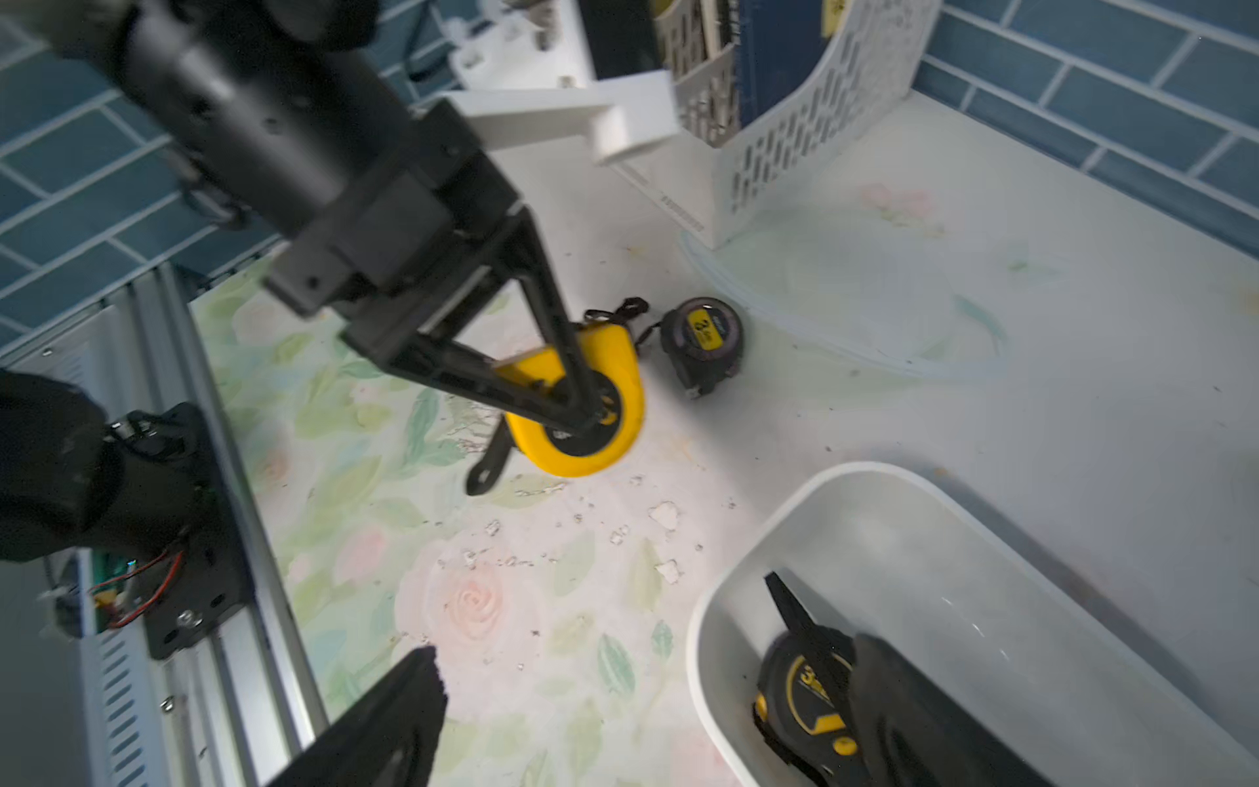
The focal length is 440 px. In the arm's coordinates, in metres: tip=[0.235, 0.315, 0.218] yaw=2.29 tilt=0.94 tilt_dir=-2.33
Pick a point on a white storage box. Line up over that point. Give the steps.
White storage box: pixel (715, 173)
Where the gripper would land: (675, 651)
Offset right in the image ≈ 0.044 m
Offset up in the image ≈ 0.301 m
Image right, in the arm's axes = (cos(yaw), sin(yaw)) = (cos(2.29), sin(2.29)) = (-0.659, 0.752)
Image up, in the arm's axes = (-sin(yaw), cos(yaw)) = (-0.752, -0.659)
Move = offset right · image right + offset up · image up = 0.044 · (-0.659, 0.752) + 0.301 · (-0.752, -0.659) = (-0.255, -0.165) m
New position = tip + move = (0.235, 0.315) + (-0.255, -0.165) = (-0.020, 0.150) m
Length of the move = √((-0.255)² + (-0.165)²) = 0.304 m
Lined up before moving (within 0.02 m)? 0.304 ≥ 0.02, so no
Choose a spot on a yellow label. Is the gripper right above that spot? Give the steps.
Yellow label: pixel (701, 323)
Where the gripper would land: (675, 651)
Offset right in the image ≈ 0.028 m
Offset up in the image ≈ 0.201 m
Image right, in the arm's axes = (cos(yaw), sin(yaw)) = (cos(2.29), sin(2.29)) = (-0.659, 0.752)
Image up, in the arm's axes = (-sin(yaw), cos(yaw)) = (-0.752, -0.659)
Move = offset right · image right + offset up · image up = 0.028 · (-0.659, 0.752) + 0.201 · (-0.752, -0.659) = (-0.170, -0.111) m
New position = tip + move = (0.235, 0.315) + (-0.170, -0.111) = (0.065, 0.204) m
Length of the move = √((-0.170)² + (-0.111)²) = 0.203 m
Lined up (within 0.02 m)? 0.203 ≥ 0.02, so no
